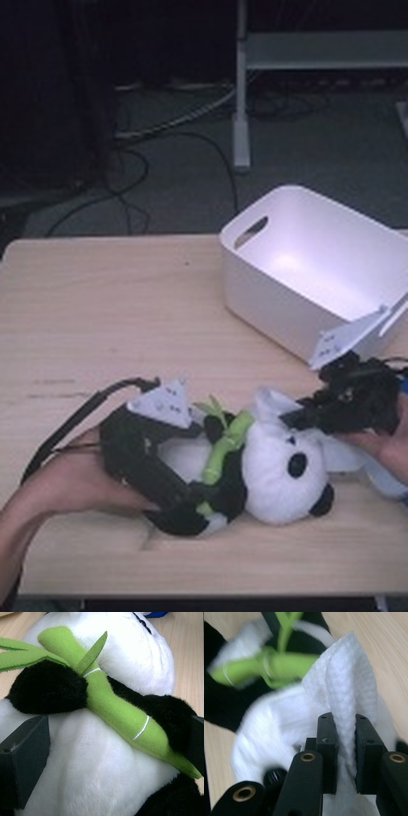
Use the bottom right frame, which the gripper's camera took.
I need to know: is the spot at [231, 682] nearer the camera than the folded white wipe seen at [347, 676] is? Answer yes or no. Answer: no
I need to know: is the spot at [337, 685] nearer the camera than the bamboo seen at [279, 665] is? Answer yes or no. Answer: yes
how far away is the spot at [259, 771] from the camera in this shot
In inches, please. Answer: It's roughly 4.2 in from the lens.
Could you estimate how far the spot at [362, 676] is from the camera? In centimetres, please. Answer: I'd estimate 10.5 cm.
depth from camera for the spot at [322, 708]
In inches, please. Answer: 4.5 in from the camera.
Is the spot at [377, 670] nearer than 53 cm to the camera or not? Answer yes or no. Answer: yes
